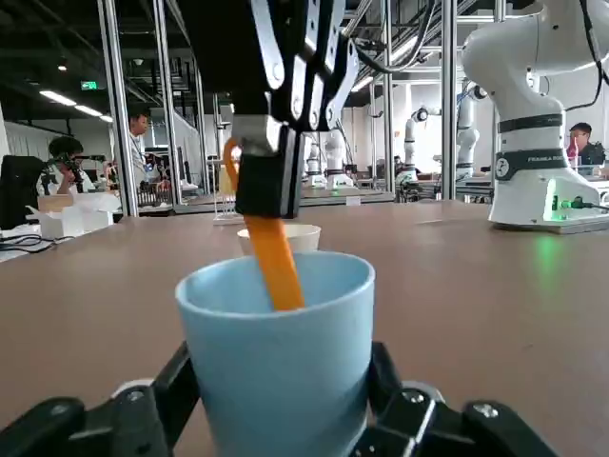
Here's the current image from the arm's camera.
Is the white plate at [299, 237] less than 300 millimeters out from the lens?
a: Yes
b: No
=> b
Say which is more distant from the camera: pixel [310, 17] or the blue cup at [282, 358].
a: pixel [310, 17]
b: the blue cup at [282, 358]
=> a
What's the distance to the orange brush handle at [274, 258] from the camera position?
a: 207 millimeters
b: 146 millimeters
=> b
How far off is pixel [151, 344] from whoever took this picture?
a: 288 millimeters
b: 133 millimeters
=> a
